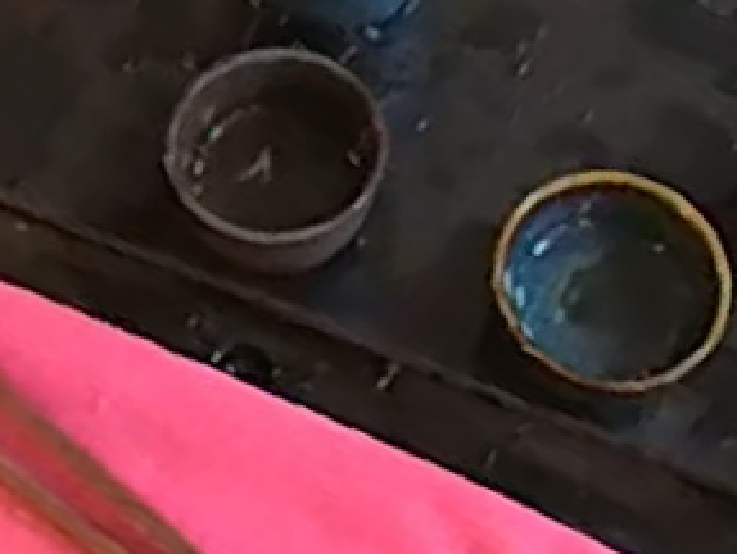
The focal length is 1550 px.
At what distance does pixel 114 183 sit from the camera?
1.572 ft

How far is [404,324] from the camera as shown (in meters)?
0.467

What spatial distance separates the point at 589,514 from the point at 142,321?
14.4 cm

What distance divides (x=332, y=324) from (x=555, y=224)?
7.8 cm

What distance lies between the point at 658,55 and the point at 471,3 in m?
0.063

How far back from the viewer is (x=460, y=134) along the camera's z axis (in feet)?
1.573

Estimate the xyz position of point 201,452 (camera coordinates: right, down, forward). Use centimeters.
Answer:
(-4.4, 4.6, 41.6)

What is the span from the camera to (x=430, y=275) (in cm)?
46.7

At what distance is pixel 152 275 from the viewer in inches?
18.62

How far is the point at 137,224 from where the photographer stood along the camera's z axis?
47.6 centimetres

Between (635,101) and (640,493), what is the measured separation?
123 mm

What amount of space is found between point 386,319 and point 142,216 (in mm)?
81

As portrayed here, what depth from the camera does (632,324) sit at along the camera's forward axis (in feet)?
1.462

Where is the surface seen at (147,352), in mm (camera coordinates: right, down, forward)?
(-60, 20, 425)

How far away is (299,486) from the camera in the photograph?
415 mm

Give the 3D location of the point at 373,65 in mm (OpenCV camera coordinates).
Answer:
(2, -67, 488)

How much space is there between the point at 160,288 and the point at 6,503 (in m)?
0.089

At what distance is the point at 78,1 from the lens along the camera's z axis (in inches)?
19.65
